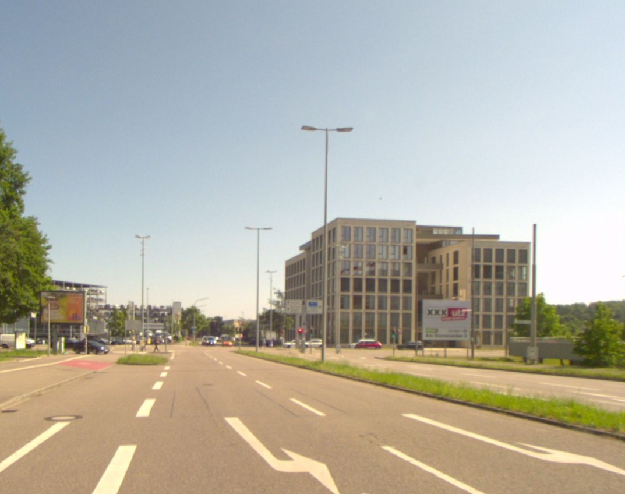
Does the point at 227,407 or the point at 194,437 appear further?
the point at 227,407

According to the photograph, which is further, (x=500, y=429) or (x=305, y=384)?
(x=305, y=384)

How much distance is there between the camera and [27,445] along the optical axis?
746 cm

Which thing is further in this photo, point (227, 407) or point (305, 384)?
point (305, 384)

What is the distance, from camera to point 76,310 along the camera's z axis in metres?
40.5

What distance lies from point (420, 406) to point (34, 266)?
3990 cm

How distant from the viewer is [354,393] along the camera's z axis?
15304 mm

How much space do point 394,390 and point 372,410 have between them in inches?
171

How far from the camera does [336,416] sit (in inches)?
429

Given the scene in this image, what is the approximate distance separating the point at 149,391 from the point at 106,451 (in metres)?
8.92

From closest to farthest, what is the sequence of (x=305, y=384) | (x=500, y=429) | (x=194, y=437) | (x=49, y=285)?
(x=194, y=437), (x=500, y=429), (x=305, y=384), (x=49, y=285)

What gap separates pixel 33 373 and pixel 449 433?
18.8 m

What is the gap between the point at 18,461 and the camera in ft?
21.1

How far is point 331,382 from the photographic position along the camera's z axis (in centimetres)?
1919

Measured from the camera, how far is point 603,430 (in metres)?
9.06

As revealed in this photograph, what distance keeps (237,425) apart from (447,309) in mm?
52390

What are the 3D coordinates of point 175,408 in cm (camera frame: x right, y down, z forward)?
(-329, 379, 1186)

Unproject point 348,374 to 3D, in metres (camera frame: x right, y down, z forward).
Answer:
(1.27, 4.99, 20.91)

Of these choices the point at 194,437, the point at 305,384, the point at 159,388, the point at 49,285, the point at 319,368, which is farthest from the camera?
the point at 49,285

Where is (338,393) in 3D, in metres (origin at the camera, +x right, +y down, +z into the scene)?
(0.67, 4.25, 15.38)

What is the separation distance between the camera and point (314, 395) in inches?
593

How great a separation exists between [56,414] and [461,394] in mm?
10320

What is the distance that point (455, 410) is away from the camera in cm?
1216
